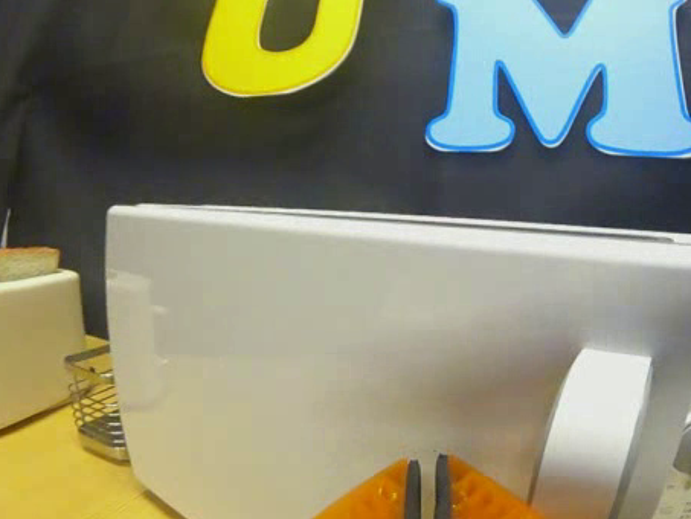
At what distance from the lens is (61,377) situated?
48.3 centimetres

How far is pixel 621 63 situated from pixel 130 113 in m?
0.741

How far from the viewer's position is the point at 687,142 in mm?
472

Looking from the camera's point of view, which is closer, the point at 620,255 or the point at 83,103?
the point at 620,255

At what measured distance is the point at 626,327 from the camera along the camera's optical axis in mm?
114

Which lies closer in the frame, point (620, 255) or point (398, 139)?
point (620, 255)

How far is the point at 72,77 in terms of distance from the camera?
31.65 inches

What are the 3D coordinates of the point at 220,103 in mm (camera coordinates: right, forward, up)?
(-193, 697, 263)

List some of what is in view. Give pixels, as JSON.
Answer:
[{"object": "broad curved white handle", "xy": [588, 440]}, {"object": "small wire basket", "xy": [98, 405]}]

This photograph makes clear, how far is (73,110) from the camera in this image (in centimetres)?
80.0

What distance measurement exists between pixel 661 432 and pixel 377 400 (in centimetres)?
8.9

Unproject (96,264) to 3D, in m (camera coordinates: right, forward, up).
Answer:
(-0.433, 0.791, -0.009)

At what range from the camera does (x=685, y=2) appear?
45.1 cm

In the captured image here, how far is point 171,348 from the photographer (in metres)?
0.236

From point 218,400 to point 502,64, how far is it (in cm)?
54.2

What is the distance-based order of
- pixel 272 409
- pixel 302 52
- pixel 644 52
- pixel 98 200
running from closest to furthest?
pixel 272 409
pixel 644 52
pixel 302 52
pixel 98 200

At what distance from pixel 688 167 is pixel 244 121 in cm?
59.1

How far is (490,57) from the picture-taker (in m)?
0.554
